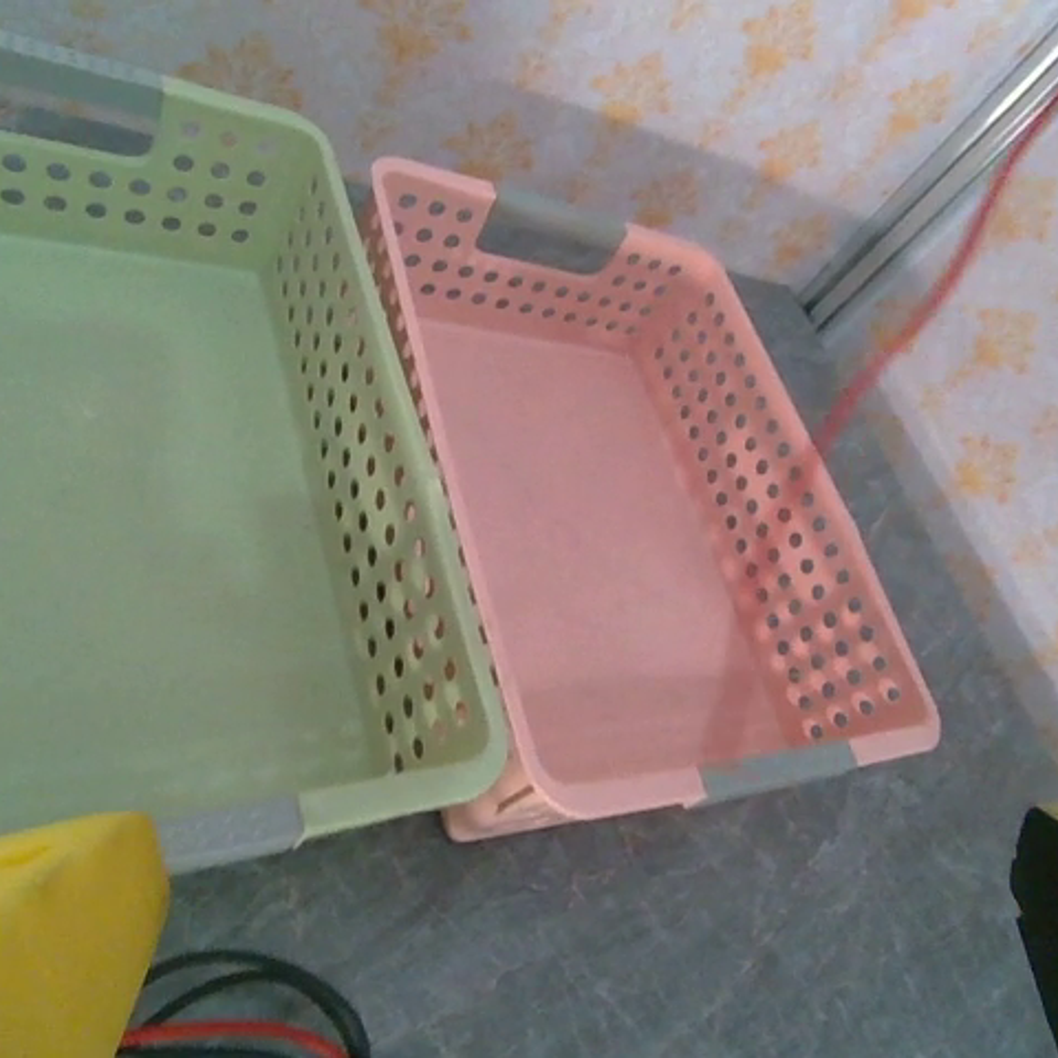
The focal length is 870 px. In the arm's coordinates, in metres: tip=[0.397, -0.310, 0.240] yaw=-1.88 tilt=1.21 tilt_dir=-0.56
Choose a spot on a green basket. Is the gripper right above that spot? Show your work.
Green basket: pixel (100, 552)
Where the gripper would land: below the picture
Offset right in the picture: about -0.068 m
Offset up in the picture: about 0.155 m
Picture right, in the arm's axes = (cos(yaw), sin(yaw)) = (cos(-1.88), sin(-1.88)) = (-0.304, -0.953)
Picture up, in the arm's axes = (-sin(yaw), cos(yaw)) = (0.953, -0.304)
Move = offset right * picture right + offset up * picture up = -0.068 * (-0.304, -0.953) + 0.155 * (0.953, -0.304) = (0.168, 0.018) m
Goal = tip + move = (0.397, -0.310) + (0.168, 0.018) = (0.565, -0.292) m
Distance to move = sqrt(0.168^2 + 0.018^2) = 0.169 m
Lined up (within 0.02 m)? 0.169 >= 0.02, so no
